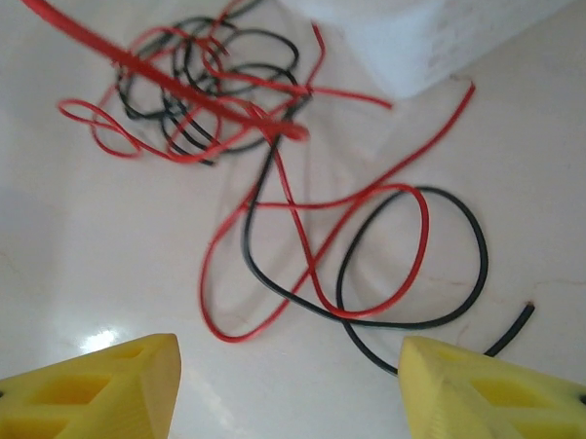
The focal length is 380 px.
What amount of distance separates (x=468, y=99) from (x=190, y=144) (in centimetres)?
17.1

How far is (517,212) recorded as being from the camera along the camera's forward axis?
17.7 cm

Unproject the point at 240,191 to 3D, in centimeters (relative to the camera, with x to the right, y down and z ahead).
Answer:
(-3.2, -1.7, 23.0)

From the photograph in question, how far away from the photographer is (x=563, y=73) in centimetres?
19.3

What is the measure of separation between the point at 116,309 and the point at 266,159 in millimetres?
128

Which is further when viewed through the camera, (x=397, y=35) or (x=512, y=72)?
(x=512, y=72)

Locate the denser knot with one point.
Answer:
(200, 91)

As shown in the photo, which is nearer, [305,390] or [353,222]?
[305,390]

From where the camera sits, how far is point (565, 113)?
0.610ft

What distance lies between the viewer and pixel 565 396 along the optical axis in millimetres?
66

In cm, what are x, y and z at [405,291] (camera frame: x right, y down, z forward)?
(5.1, 3.3, 17.7)

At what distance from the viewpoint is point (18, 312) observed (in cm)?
25.4

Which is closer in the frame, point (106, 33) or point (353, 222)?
point (353, 222)

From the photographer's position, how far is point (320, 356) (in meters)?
0.18

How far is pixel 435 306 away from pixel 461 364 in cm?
10.3

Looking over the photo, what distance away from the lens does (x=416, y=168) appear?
200 mm

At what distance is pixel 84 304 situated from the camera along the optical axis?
23.8 cm

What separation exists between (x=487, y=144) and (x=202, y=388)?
7.49 inches
